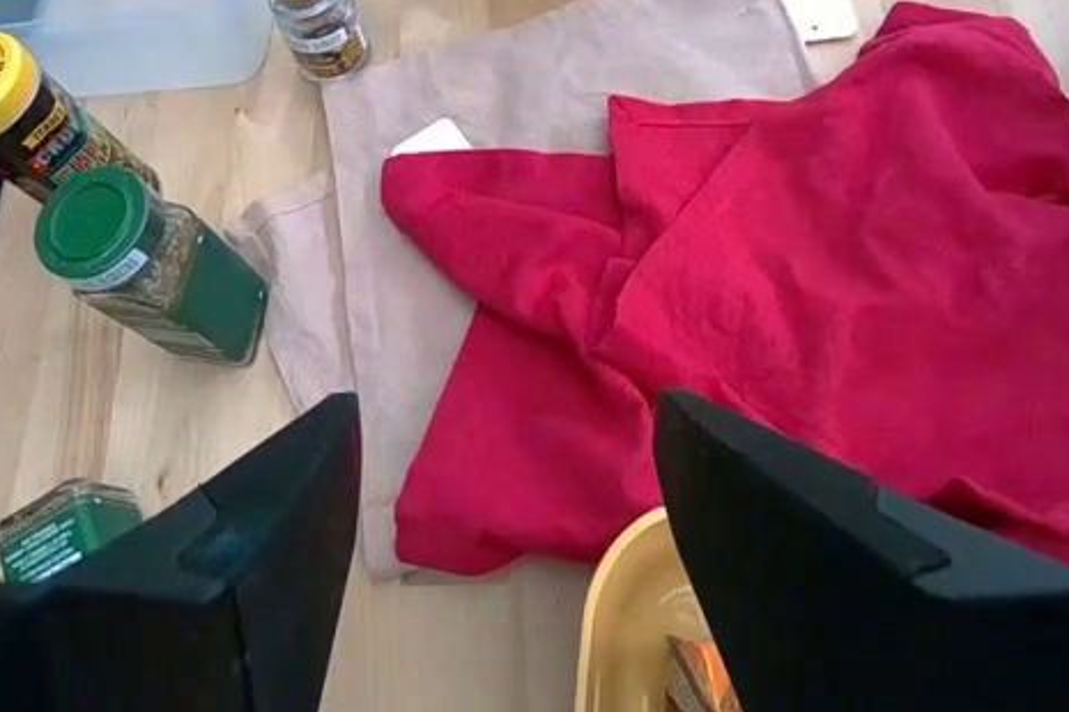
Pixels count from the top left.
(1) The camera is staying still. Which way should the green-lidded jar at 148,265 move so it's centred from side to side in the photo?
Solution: right
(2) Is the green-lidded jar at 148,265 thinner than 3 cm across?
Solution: no
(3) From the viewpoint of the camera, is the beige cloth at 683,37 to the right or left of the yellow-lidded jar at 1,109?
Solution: right
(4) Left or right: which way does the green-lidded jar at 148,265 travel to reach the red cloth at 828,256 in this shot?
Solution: right
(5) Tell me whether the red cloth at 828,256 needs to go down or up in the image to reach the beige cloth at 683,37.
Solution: up
